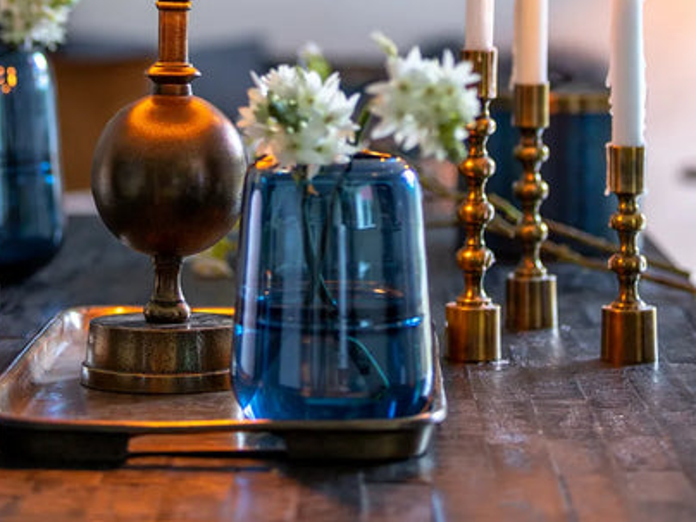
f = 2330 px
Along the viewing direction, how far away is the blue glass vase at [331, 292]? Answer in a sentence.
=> The distance from the camera to the blue glass vase at [331, 292] comes out to 1.49 m.
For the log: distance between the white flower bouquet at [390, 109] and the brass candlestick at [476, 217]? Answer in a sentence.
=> From the white flower bouquet at [390, 109] to the brass candlestick at [476, 217] it is 0.40 m.
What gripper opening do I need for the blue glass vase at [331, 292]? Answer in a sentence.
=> The width of the blue glass vase at [331, 292] is 0.12 m.
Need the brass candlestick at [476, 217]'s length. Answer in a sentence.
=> The span of the brass candlestick at [476, 217] along its longest direction is 0.24 m.
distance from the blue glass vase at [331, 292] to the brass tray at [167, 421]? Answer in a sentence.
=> The blue glass vase at [331, 292] and the brass tray at [167, 421] are 0.15 m apart.
